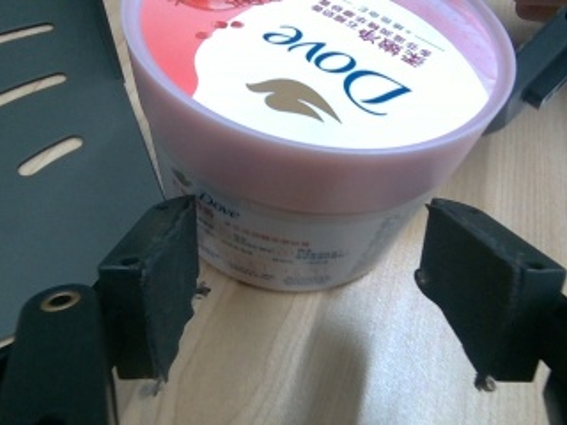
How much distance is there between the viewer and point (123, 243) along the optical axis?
7.3 centimetres

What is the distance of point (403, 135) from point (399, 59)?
2.6cm

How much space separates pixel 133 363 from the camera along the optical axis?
0.07m

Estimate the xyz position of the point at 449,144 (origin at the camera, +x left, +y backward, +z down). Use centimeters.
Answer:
(-3.6, -8.3, -1.5)

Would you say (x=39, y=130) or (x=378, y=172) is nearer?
(x=378, y=172)

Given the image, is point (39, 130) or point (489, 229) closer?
point (489, 229)

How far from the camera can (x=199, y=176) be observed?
8.3 cm

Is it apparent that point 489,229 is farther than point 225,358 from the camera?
No

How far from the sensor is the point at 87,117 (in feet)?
0.51

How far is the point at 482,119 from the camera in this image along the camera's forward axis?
86 mm

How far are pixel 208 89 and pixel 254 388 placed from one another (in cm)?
8.2

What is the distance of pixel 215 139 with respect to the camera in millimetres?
81

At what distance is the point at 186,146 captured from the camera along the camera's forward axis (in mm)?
89

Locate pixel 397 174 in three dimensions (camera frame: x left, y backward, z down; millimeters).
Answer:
(-25, -85, -8)

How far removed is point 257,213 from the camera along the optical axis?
0.309ft

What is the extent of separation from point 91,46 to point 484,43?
0.17 meters

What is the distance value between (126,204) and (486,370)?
118mm

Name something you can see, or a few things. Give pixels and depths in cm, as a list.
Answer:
- tub (318,133): 8.0 cm
